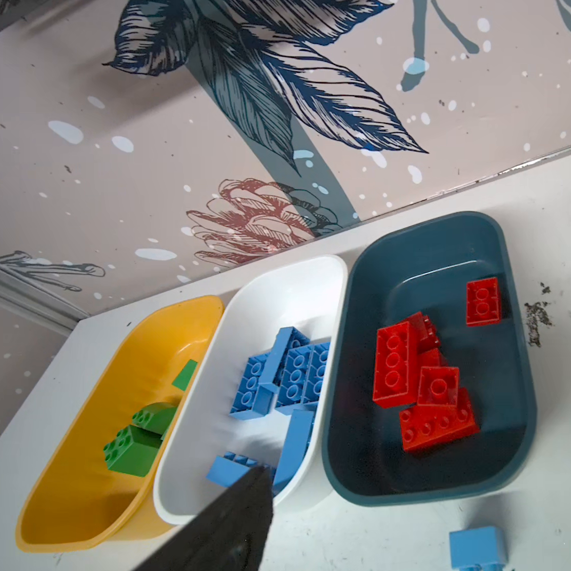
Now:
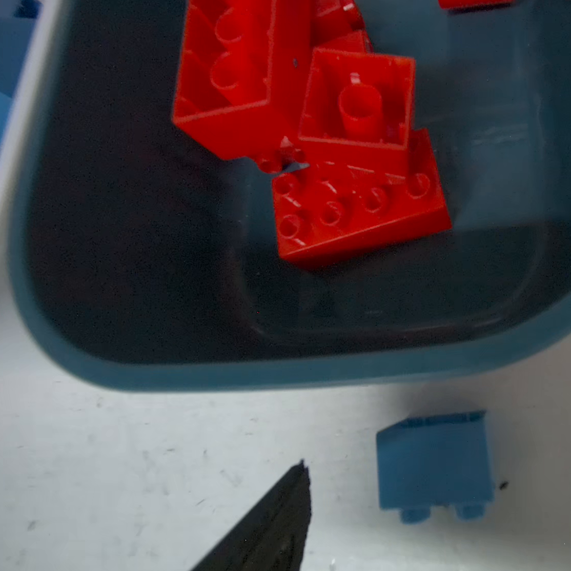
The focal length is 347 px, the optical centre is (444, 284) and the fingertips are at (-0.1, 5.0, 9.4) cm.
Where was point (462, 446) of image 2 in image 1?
[488, 536]
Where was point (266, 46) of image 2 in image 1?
[406, 369]
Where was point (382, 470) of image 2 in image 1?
[452, 549]
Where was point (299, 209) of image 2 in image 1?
[412, 427]
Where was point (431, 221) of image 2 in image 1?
[468, 430]
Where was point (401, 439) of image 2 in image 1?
[461, 534]
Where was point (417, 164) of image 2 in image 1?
[462, 406]
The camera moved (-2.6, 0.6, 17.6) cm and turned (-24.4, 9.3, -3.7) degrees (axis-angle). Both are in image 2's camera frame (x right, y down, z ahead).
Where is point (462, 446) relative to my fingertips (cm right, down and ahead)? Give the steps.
In image 1: (488, 536)
Lens distortion: small, but non-square pixels can throw off triangulation
Depth by eye ≈ 9.3 cm
Right of the camera ≈ 0.5 cm
Down from the camera ≈ 4.1 cm
From the fingertips = (right, down, depth) - fingertips = (0.5, 4.1, 9.3) - (-0.1, 5.0, 9.4) = (0.6, -0.9, -0.1) cm
Between the fingers? yes
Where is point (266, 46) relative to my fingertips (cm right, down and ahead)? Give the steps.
In image 1: (406, 369)
Lens distortion: small, but non-square pixels can throw off triangulation
Depth by eye ≈ 10.7 cm
Right of the camera ≈ -5.5 cm
Down from the camera ≈ -6.9 cm
From the fingertips = (right, down, depth) - fingertips = (-5.5, -6.9, 10.7) - (-0.1, 5.0, 9.4) = (-5.4, -11.9, 1.3) cm
Between the fingers? no
